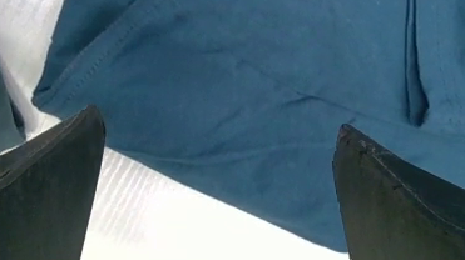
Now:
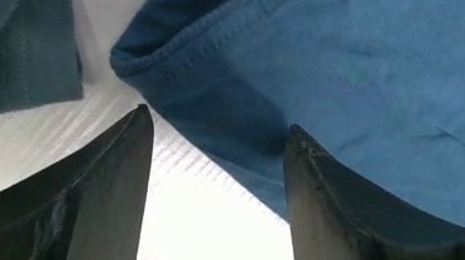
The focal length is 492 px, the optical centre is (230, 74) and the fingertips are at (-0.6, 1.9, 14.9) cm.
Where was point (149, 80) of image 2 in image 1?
[55, 106]
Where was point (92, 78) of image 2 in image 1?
[32, 127]
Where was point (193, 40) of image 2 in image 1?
[75, 72]
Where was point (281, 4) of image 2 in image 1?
[130, 32]
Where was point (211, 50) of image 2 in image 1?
[88, 76]
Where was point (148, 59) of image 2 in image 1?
[49, 92]
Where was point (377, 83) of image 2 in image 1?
[230, 71]
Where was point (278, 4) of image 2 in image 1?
[128, 32]
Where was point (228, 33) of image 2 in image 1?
[96, 61]
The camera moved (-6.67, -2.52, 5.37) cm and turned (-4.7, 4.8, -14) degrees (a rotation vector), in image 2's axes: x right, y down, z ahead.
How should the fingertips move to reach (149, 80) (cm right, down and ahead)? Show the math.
In image 1: (55, 106)
Lens distortion: small
Without the rotation = (55, 106) rotated by (4.7, -4.8, 14) degrees = (9, 16)
Disparity in x = 9 - 149 = -140 px
Pixels from centre = 9 - 230 = -221 px
Depth = (focal length * move right - pixels from centre * move ahead) / disparity = (492 * (-6.67) - (-221) * 5.37) / (-140) = (-3281.64 - (-1186.77)) / (-140) = -2094.87 / (-140) = 15.0 cm
Right of the camera = (x - centre x) * depth / focal length = (149 - 230) * 15.0 / 492 = -2.5 cm
Down from the camera = (y - centre y) * depth / focal length = (80 - 74) * 15.0 / 492 = 0.2 cm
Offset = (right, down, depth) - fingertips = (-2.5, 0.2, 15.0) - (-0.6, 1.9, 14.9) = (-1.9, -1.7, 0.1) cm
Is that point where the fingertips would close? maybe
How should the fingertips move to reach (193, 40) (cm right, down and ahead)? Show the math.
In image 1: (75, 72)
Lens distortion: small
Without the rotation = (75, 72) rotated by (4.7, -4.8, 14) degrees = (38, -13)
Disparity in x = 38 - 193 = -155 px
Pixels from centre = 38 - 230 = -192 px
Depth = (focal length * move right - pixels from centre * move ahead) / disparity = (492 * (-6.67) - (-192) * 5.37) / (-155) = (-3281.64 - (-1031.04)) / (-155) = -2250.6 / (-155) = 14.5 cm
Right of the camera = (x - centre x) * depth / focal length = (193 - 230) * 14.5 / 492 = -1.1 cm
Down from the camera = (y - centre y) * depth / focal length = (40 - 74) * 14.5 / 492 = -1.0 cm
Offset = (right, down, depth) - fingertips = (-1.1, -1.0, 14.5) - (-0.6, 1.9, 14.9) = (-0.5, -2.9, -0.4) cm
Is that point where the fingertips would close? no
